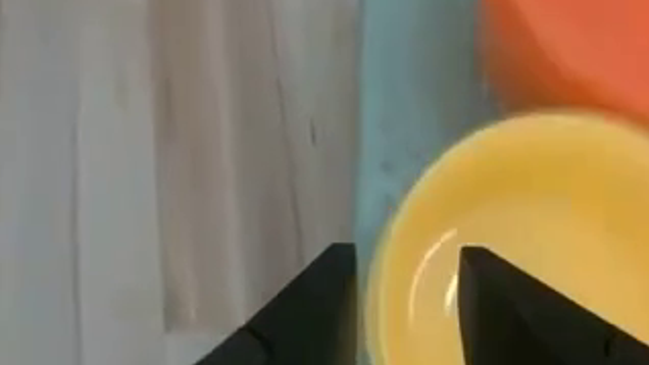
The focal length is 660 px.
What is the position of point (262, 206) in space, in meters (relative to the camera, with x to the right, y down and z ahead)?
(-0.036, 0.014, 0.388)

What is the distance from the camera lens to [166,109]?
1.310ft

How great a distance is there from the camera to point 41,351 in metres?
0.352

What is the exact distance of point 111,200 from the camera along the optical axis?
37.9cm

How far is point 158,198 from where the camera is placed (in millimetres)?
383

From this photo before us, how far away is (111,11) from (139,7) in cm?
1.7

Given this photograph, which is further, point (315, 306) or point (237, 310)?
point (237, 310)

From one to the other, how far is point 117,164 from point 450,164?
246 mm

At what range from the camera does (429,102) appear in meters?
0.270

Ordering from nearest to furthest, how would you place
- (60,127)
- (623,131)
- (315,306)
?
(315,306) → (623,131) → (60,127)

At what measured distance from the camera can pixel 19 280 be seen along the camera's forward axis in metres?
0.361

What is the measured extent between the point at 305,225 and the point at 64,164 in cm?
14.2

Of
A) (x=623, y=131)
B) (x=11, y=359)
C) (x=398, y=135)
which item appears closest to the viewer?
(x=623, y=131)

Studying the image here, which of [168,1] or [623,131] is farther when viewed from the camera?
[168,1]

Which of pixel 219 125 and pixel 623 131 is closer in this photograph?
pixel 623 131

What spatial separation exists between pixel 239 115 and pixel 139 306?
0.409 feet

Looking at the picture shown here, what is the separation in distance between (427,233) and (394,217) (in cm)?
1.3

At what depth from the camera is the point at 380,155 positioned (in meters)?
0.261

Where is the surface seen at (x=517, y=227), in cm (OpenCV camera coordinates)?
(6.1, 1.4, 20.7)

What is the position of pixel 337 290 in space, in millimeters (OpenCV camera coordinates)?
(2, 14, 87)

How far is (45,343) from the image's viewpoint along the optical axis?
354 mm

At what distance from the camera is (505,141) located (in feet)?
0.662
